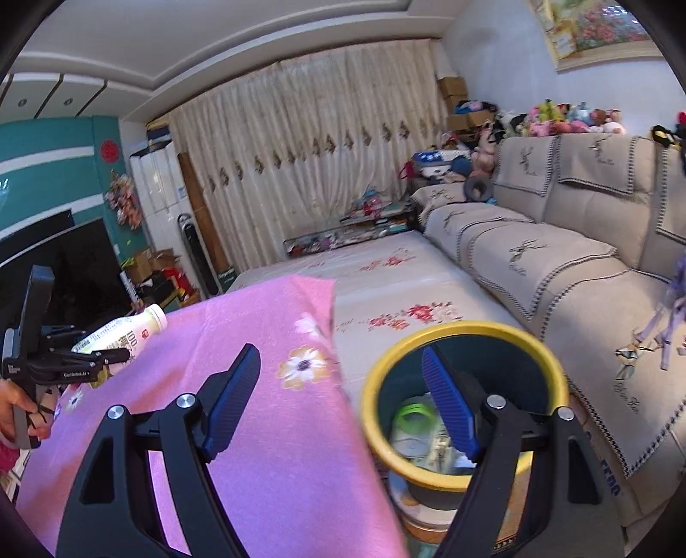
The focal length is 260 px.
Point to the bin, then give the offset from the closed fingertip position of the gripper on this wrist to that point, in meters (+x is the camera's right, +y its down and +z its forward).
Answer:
(463, 331), offset (0.168, 0.033, 0.205)

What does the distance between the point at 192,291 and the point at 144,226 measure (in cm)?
90.7

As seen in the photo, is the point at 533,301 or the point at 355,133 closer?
the point at 533,301

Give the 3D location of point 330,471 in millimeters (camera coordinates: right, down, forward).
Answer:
(-8, 143, 161)

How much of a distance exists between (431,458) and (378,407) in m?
0.103

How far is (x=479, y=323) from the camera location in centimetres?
32.7

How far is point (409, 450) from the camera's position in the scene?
27.7 cm

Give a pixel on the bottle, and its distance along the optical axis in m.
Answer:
(124,335), 0.221 m

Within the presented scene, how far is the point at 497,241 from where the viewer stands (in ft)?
3.458

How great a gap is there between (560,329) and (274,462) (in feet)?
2.726

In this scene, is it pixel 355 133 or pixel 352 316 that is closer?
pixel 352 316

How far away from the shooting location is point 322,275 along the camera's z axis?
1959mm

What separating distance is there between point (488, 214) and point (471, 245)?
1.121 ft

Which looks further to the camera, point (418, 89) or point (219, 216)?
point (219, 216)

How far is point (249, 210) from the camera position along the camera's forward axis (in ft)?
8.900

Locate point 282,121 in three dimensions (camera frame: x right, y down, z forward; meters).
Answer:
(-0.620, -1.679, 2.370)

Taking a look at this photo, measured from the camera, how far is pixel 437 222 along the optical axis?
5.682ft

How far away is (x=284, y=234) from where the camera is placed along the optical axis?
9.402ft

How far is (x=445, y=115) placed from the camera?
2295 mm
